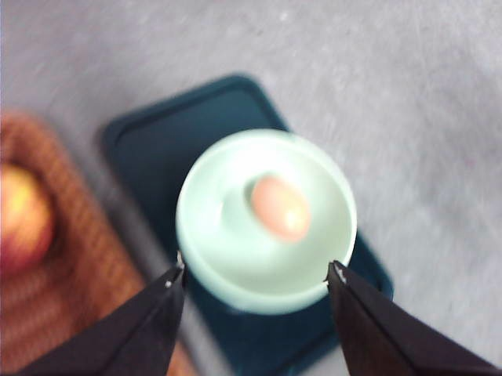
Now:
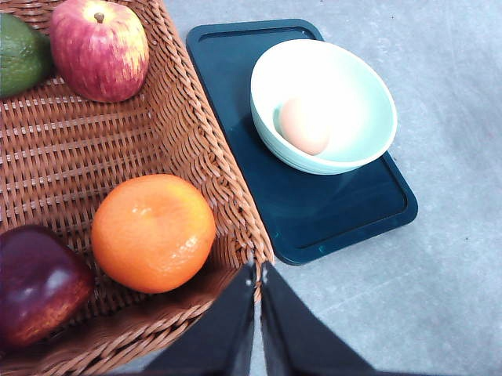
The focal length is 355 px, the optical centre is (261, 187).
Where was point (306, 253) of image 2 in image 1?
out of view
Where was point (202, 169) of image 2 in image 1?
hidden
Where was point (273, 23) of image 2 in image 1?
[206, 86]
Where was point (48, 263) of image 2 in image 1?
out of view
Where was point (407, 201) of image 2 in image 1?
[381, 285]
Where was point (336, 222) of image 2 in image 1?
[305, 333]
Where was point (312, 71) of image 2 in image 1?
[255, 159]
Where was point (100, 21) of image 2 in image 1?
out of view
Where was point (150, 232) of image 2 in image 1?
out of view
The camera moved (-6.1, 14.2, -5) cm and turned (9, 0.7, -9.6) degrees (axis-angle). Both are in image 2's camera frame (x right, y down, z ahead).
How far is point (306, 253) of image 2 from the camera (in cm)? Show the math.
Match in image 1: out of view, so can't triangulate
Depth: about 30.6 cm
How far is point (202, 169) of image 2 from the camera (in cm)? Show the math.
Match in image 1: hidden, so can't triangulate
Depth: about 26.7 cm
